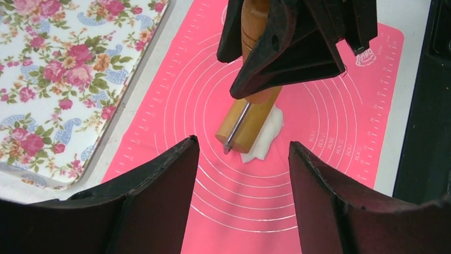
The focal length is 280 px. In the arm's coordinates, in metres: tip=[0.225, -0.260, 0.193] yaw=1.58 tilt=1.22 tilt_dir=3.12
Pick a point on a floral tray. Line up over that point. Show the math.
Floral tray: pixel (72, 15)
Going straight down, the gripper lands at: (237, 179)
Error right in the picture: about -0.227 m
Error up in the picture: about 0.211 m
Picture right, in the arm's axes = (cos(yaw), sin(yaw)) = (cos(1.58), sin(1.58)) = (-0.009, 1.000)
Picture up, in the arm's axes = (-sin(yaw), cos(yaw)) = (-1.000, -0.009)
Move = error right * picture right + error up * picture up = -0.227 * (-0.009, 1.000) + 0.211 * (-1.000, -0.009) = (-0.209, -0.229) m
Target = tip + move = (0.225, -0.260) + (-0.209, -0.229) = (0.016, -0.489) m
Distance to move = sqrt((-0.209)^2 + (-0.229)^2) = 0.310 m
Lined up already (within 0.02 m)? 0.310 >= 0.02, so no
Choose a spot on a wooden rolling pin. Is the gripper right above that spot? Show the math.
Wooden rolling pin: pixel (250, 125)
Going straight down, the gripper lands at: (237, 179)
Error right in the picture: about 0.011 m
Error up in the picture: about 0.049 m
Picture right, in the arm's axes = (cos(yaw), sin(yaw)) = (cos(1.58), sin(1.58)) = (-0.009, 1.000)
Picture up, in the arm's axes = (-sin(yaw), cos(yaw)) = (-1.000, -0.009)
Move = error right * picture right + error up * picture up = 0.011 * (-0.009, 1.000) + 0.049 * (-1.000, -0.009) = (-0.049, 0.011) m
Target = tip + move = (0.225, -0.260) + (-0.049, 0.011) = (0.176, -0.249) m
Distance to move = sqrt((-0.049)^2 + 0.011^2) = 0.050 m
Lined up (within 0.02 m)? 0.050 >= 0.02, so no
